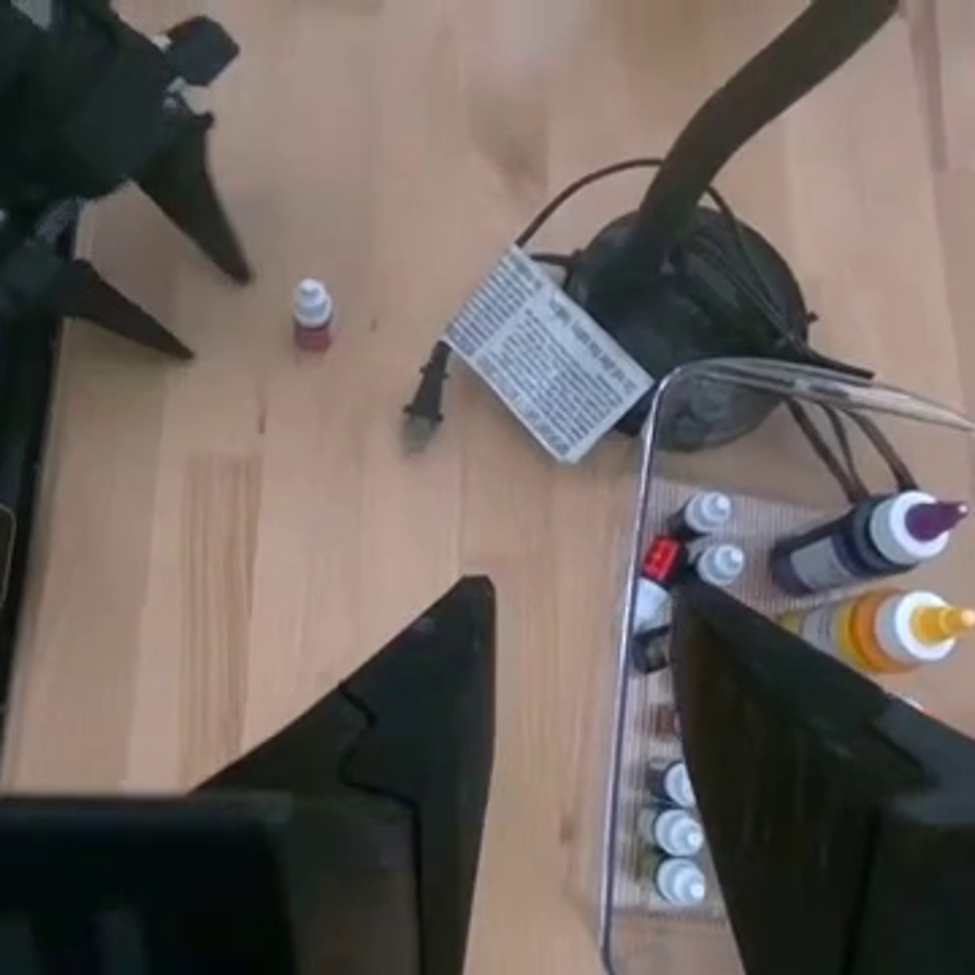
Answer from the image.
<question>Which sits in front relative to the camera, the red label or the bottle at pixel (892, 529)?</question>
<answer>bottle</answer>
